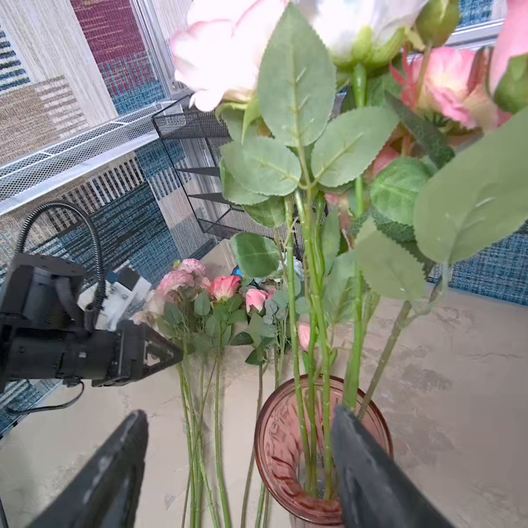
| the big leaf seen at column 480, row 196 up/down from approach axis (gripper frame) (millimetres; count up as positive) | 53 |
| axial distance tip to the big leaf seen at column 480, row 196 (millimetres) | 69 |
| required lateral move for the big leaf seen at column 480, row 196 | right |
